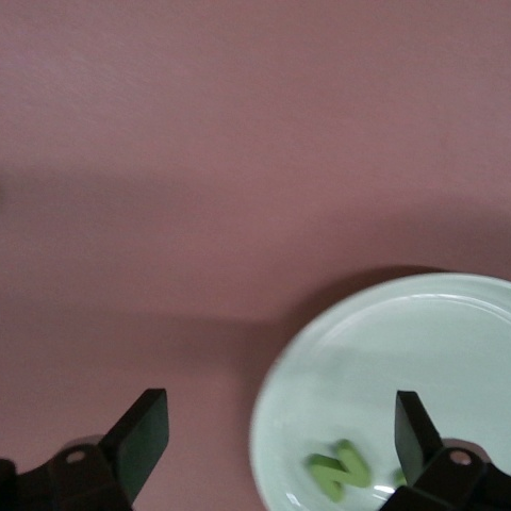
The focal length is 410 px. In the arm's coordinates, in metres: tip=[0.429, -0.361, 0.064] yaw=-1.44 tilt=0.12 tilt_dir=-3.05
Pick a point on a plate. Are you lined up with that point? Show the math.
Plate: pixel (510, 375)
Going straight down, the gripper lands at: (287, 362)
Gap right in the image ≈ 0.127 m
Gap up in the image ≈ -0.022 m
Image right, in the arm's axes = (cos(yaw), sin(yaw)) = (cos(-1.44), sin(-1.44)) = (0.130, -0.991)
Image up, in the arm's axes = (-sin(yaw), cos(yaw)) = (0.991, 0.130)
Move = gap right × image right + gap up × image up = 0.127 × (0.130, -0.991) + (-0.022) × (0.991, 0.130) = (-0.005, -0.129) m
Target = tip + move = (0.429, -0.361) + (-0.005, -0.129) = (0.424, -0.490) m
Length of the move = √((-0.005)² + (-0.129)²) = 0.129 m
Lined up (within 0.02 m)? 0.129 ≥ 0.02, so no
